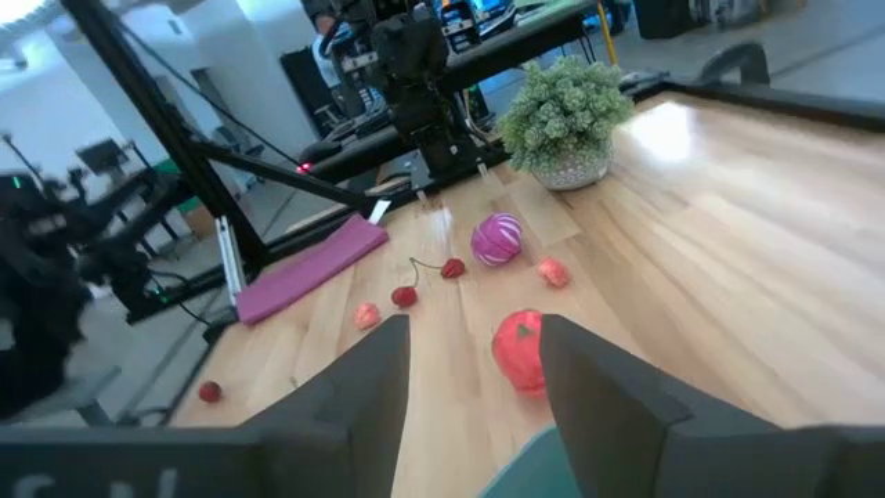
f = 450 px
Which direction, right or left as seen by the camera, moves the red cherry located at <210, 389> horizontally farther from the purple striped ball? Left
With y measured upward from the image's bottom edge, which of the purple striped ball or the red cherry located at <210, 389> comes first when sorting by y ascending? The red cherry
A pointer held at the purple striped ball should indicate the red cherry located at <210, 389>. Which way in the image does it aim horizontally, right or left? Left
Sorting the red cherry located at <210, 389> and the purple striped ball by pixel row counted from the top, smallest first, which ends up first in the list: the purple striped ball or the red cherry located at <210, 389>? The purple striped ball
